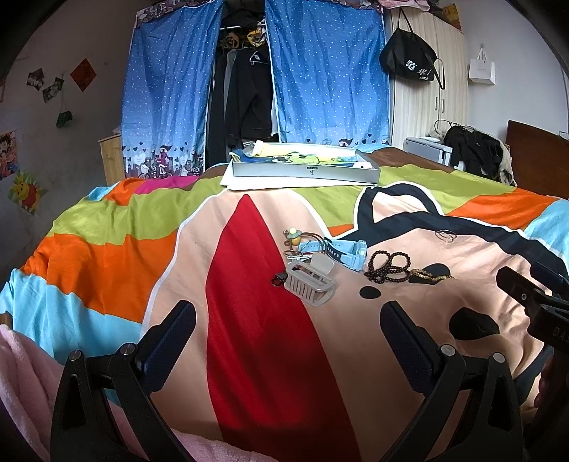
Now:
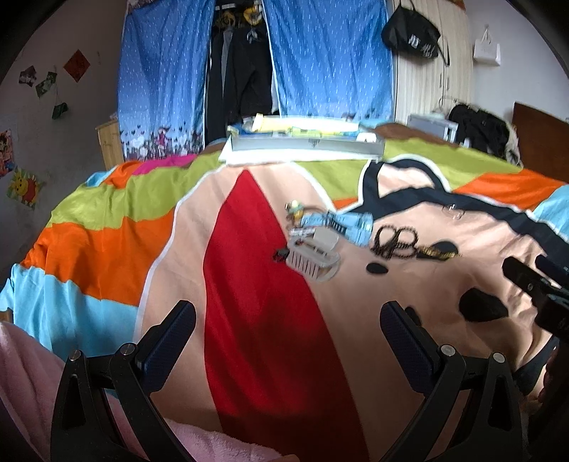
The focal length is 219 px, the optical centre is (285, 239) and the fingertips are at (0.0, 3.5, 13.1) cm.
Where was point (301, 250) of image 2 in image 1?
[299, 275]
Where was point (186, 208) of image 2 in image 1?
[189, 230]
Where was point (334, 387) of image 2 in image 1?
[330, 402]
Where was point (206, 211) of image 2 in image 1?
[208, 234]
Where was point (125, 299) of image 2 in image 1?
[128, 315]
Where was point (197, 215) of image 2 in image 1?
[200, 238]
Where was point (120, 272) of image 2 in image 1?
[123, 289]
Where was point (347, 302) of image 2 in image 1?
[342, 325]
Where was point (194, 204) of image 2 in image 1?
[197, 227]
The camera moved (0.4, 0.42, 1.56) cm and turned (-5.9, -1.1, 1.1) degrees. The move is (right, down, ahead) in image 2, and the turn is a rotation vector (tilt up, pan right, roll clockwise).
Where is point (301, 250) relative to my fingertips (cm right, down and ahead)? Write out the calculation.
Same point in image 1: (299, 275)
Lens distortion: small
With the camera's turn undone = (299, 275) rotated by (5.9, 1.1, -1.1) degrees = (304, 252)
Disparity in x = 304 - 301 = 3 px, too small to triangulate
Depth by eye: about 24.0 cm
Right of the camera = (x - centre x) * depth / focal length = (301 - 285) * 24.0 / 219 = 1.8 cm
Down from the camera = (y - centre y) * depth / focal length = (250 - 239) * 24.0 / 219 = 1.2 cm
From the fingertips = (right, down, depth) - fingertips = (1.8, 1.2, 24.0) - (0.0, 3.5, 13.1) = (1.8, -2.3, 10.9) cm
Between the fingers? no
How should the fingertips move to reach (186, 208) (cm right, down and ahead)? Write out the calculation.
Same point in image 1: (189, 230)
Lens distortion: small
With the camera's turn undone = (189, 230) rotated by (5.9, 1.1, -1.1) degrees = (193, 209)
Disparity in x = 193 - 186 = 7 px, too small to triangulate
Depth by eye: about 32.3 cm
Right of the camera: about -15.9 cm
Down from the camera: about -5.0 cm
From the fingertips = (right, down, depth) - fingertips = (-15.9, -5.0, 32.3) - (0.0, 3.5, 13.1) = (-15.9, -8.5, 19.2) cm
Between the fingers? no
